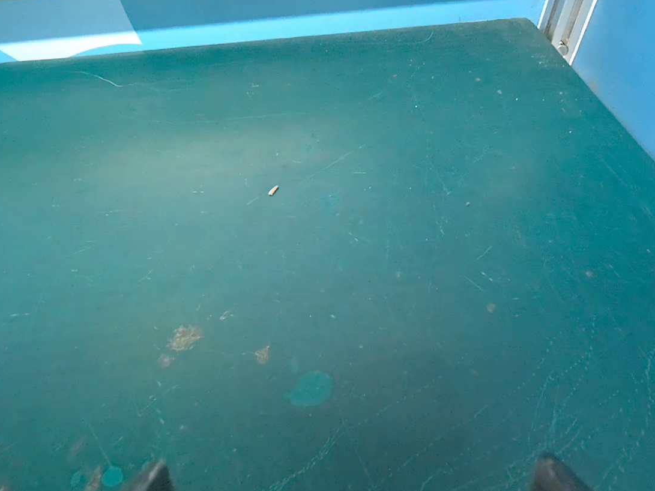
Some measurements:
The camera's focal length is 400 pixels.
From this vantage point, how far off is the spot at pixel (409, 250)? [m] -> 0.233 meters
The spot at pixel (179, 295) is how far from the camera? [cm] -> 21.9 centimeters
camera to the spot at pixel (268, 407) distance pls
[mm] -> 180 millimeters
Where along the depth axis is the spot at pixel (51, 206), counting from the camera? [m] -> 0.265 meters
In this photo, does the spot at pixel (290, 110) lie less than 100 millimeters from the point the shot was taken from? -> No
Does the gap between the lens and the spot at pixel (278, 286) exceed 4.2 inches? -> Yes
